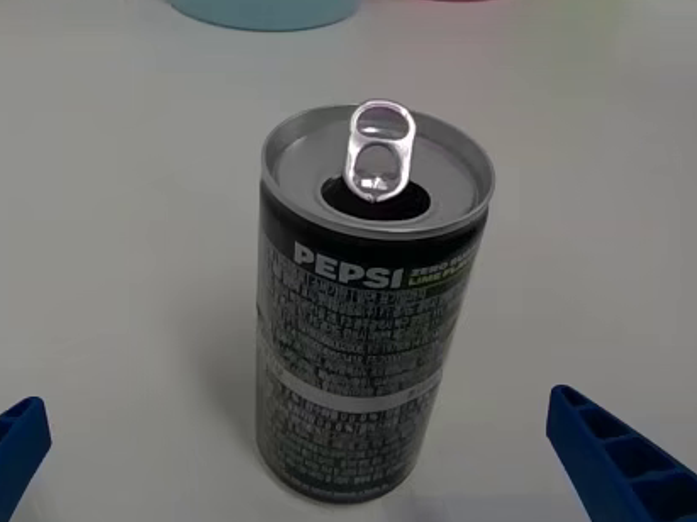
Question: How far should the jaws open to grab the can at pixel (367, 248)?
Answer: Close to 0.049 m.

